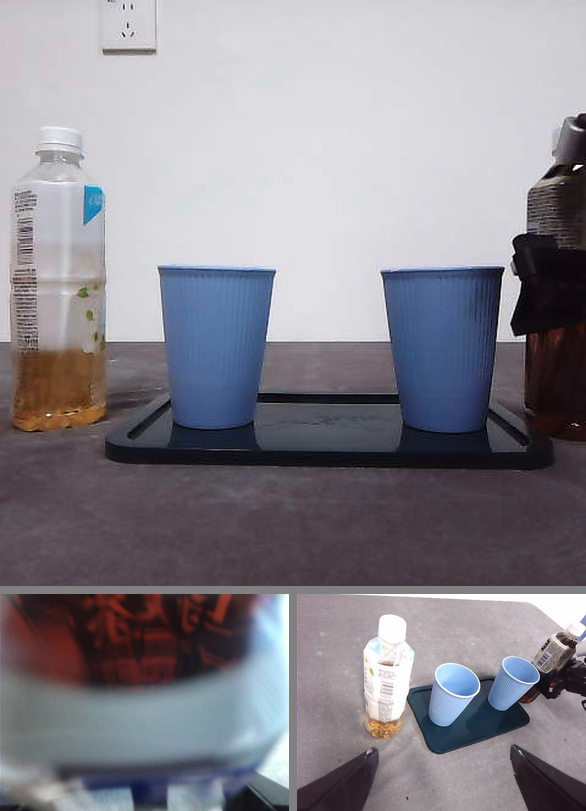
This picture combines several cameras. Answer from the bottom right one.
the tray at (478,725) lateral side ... right
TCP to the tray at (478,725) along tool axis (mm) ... 289
